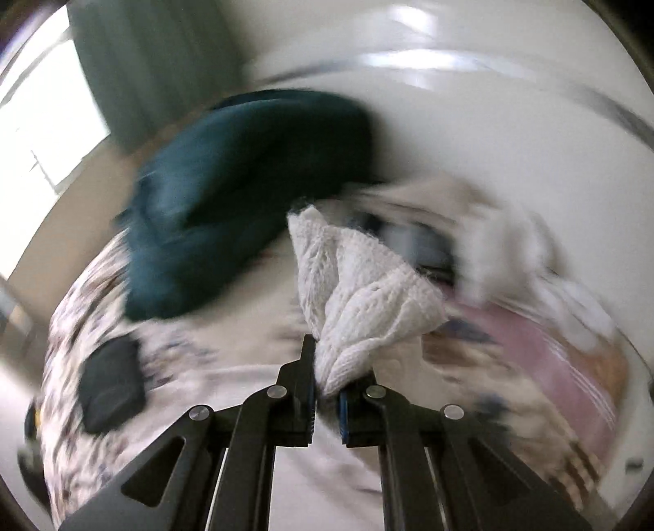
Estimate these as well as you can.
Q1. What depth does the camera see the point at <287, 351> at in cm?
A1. The camera's distance to the point at <287, 351> comes out to 31 centimeters.

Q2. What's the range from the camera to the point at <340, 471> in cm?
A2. The z-distance from the camera to the point at <340, 471> is 19 centimeters.

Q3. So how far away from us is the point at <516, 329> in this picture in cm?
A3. Measured from the camera, the point at <516, 329> is 24 centimeters away.

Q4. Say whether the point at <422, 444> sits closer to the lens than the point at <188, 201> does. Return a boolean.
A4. true

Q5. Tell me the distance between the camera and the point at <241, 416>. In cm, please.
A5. The depth of the point at <241, 416> is 6 centimeters.

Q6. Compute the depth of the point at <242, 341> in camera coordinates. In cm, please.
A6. In camera coordinates, the point at <242, 341> has a depth of 34 centimeters.

